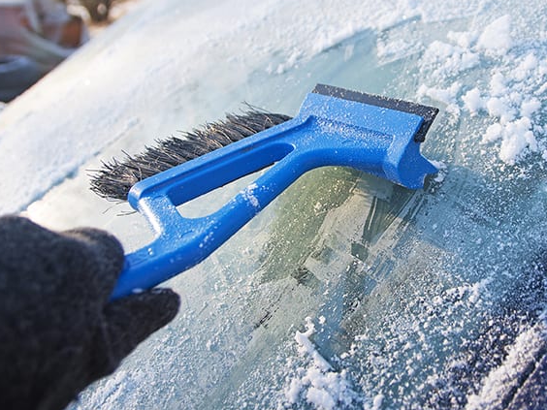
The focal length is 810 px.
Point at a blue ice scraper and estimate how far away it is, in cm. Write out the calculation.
Pixel: (270, 145)
Opposite edges: (124, 262), (433, 108)
Span in the image = sqrt((433 - 124)^2 + (262 - 108)^2) = 345 px
Physical span ≈ 23.3 cm
Distance = focal length * physical span / span in the image = 810 * 23.3 / 345 = 54.7 cm
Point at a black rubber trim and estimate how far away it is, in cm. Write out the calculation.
Pixel: (384, 103)
Opposite edges: (315, 84), (434, 120)
Span in the image = sqrt((434 - 315)^2 + (120 - 84)^2) = 124 px
Physical span ≈ 8.7 cm
Distance = focal length * physical span / span in the image = 810 * 8.7 / 124 = 56.8 cm
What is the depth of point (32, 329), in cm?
37.1
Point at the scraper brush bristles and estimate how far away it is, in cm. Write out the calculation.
Pixel: (178, 152)
Opposite edges: (91, 187), (285, 115)
Span in the image = sqrt((285 - 91)^2 + (187 - 115)^2) = 207 px
Physical span ≈ 15.2 cm
Distance = focal length * physical span / span in the image = 810 * 15.2 / 207 = 59.5 cm
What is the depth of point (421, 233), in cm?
51.3
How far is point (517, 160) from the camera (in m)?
0.532
